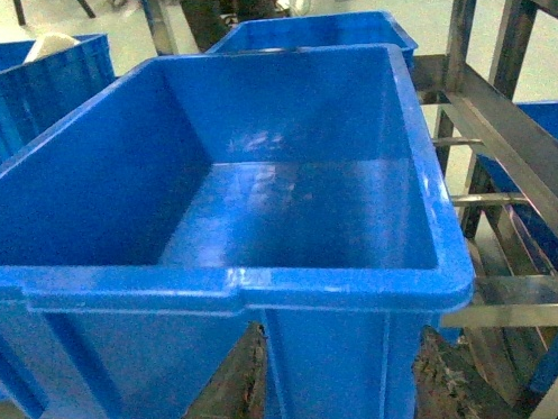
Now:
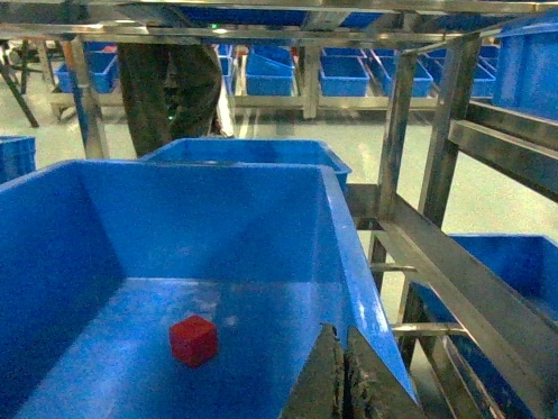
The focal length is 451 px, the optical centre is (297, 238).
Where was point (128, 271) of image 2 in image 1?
[213, 158]
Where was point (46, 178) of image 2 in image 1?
[138, 78]
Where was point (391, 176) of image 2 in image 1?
[460, 43]
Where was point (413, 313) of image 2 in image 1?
[480, 186]
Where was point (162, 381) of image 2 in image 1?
[257, 248]
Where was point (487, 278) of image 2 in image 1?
[554, 148]
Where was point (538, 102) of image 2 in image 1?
out of view
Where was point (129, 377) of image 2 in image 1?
[230, 246]
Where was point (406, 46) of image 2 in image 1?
out of view
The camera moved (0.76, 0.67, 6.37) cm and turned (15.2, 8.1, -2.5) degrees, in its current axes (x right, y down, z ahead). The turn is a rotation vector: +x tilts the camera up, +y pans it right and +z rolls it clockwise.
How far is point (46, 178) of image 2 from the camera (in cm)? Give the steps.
Match in image 1: (138, 78)
Lens distortion: small
With the camera's turn undone = (138, 78) rotated by (-15.2, -8.1, 2.5) degrees = (79, 190)
Shift in x = 79 - 46 = 33 px
Pixels from centre = 79 - 297 = -218 px
Depth = (focal length * move right - pixels from centre * move ahead) / shift = (451 * 0.76 - (-218) * 6.37) / 33 = (342.76 - (-1388.66)) / 33 = 1731.42 / 33 = 52.5 cm
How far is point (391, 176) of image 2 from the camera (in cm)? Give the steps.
Match in image 1: (460, 43)
Lens distortion: small
With the camera's turn undone = (460, 43) rotated by (-15.2, -8.1, 2.5) degrees = (387, 183)
Shift in y = 183 - 176 = 7 px, too small to triangulate
Depth by eye: about 104.0 cm
